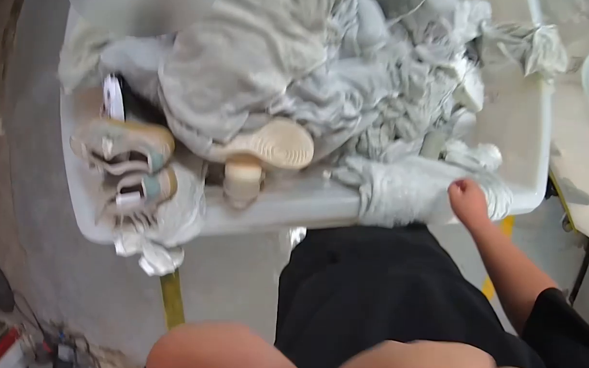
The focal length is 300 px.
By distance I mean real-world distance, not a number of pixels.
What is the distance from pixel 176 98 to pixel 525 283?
657 mm

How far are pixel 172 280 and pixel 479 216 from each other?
58.13 inches

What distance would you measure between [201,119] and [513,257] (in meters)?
0.581

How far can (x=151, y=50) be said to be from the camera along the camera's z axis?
47.2cm

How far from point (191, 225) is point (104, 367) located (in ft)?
6.711

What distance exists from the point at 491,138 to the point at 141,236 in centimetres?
104.5

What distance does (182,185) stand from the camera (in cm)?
56.4

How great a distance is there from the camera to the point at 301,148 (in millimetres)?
630

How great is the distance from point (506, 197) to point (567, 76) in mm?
686

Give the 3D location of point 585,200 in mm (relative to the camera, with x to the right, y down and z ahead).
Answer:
(1638, -4, 1083)

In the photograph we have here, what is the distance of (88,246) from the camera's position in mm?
1320

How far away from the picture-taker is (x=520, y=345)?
184 millimetres

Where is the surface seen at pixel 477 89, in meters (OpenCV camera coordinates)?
(0.612, -0.357, 0.854)

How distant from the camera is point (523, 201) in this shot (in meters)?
0.651

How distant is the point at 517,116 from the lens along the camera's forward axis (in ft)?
2.350

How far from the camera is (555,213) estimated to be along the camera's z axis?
140.1 centimetres

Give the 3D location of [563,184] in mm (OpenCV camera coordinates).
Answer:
(1495, -81, 1172)

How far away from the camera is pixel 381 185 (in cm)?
65.6
